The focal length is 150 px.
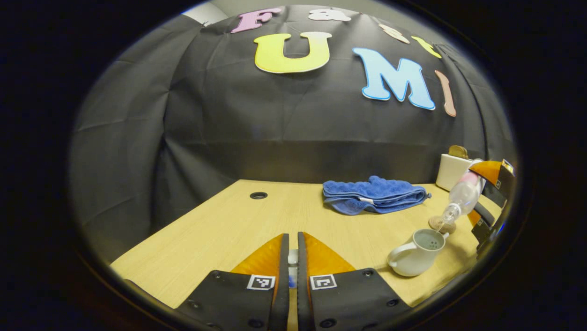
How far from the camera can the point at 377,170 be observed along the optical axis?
1.678 ft

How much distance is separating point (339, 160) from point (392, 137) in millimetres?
239

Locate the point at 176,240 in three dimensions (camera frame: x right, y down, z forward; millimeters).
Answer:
(-219, 157, 182)

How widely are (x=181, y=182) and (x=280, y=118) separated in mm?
533

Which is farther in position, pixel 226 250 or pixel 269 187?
pixel 269 187

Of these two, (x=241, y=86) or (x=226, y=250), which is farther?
(x=241, y=86)

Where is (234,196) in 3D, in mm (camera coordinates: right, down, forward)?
(-183, 108, 431)

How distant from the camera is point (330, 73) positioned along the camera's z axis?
1.501ft

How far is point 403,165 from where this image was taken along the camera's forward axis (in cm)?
48.9

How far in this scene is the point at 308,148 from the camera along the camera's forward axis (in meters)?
0.528

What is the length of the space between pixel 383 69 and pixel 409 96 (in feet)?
0.544

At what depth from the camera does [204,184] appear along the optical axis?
0.569 metres

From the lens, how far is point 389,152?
48.8cm

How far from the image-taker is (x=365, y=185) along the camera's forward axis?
0.439 metres

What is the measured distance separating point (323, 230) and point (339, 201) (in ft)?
0.396

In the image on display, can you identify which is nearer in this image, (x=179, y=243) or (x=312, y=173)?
(x=179, y=243)

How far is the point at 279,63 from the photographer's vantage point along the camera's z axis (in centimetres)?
45.2
